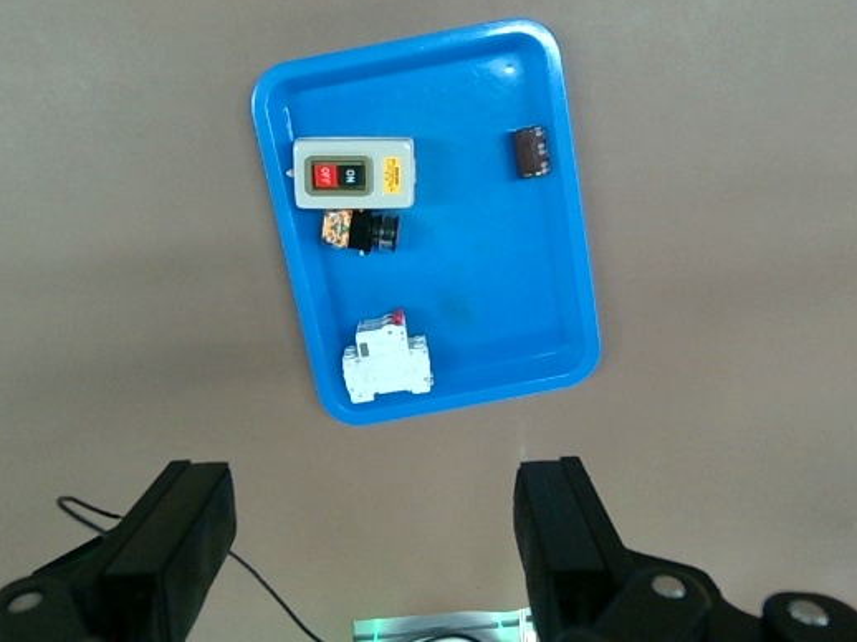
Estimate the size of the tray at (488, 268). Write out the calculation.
Actual size ≈ 33.2 cm
Opposite edges: (397, 42), (467, 404)
Apparent size = sqrt((467 - 397)^2 + (404 - 42)^2) = 369 px
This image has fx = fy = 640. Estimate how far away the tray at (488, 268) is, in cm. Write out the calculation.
Distance from the camera = focal length * actual size / apparent size = 640 * 33.2 / 369 = 57.6 cm
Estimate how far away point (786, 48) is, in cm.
57.0
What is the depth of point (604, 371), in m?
0.631
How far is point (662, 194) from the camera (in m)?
0.595
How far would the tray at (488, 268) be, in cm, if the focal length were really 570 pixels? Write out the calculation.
Distance from the camera = focal length * actual size / apparent size = 570 * 33.2 / 369 = 51.3 cm
